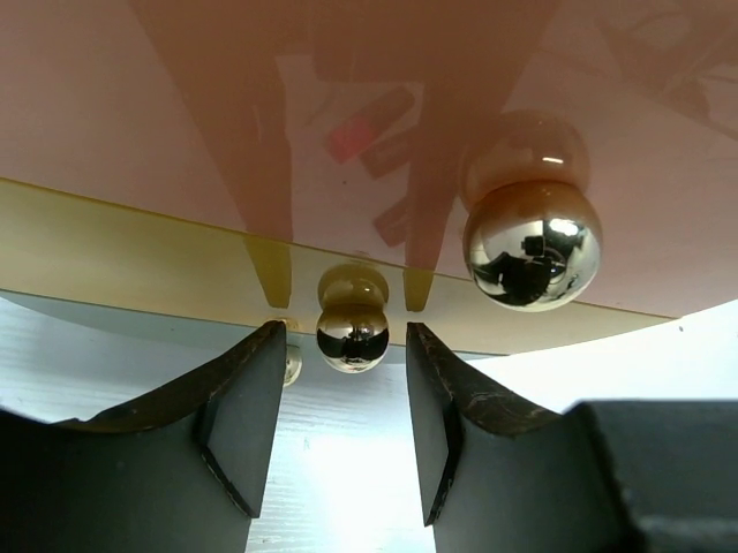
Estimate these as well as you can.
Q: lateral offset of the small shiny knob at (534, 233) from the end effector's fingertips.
Right: 32 mm

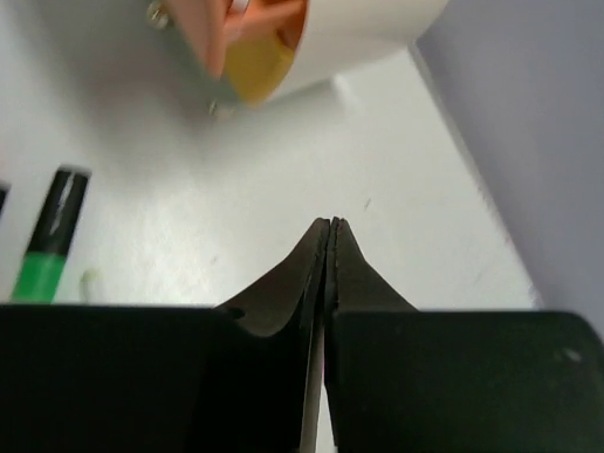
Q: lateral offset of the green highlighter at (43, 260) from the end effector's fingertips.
Left: 219 mm

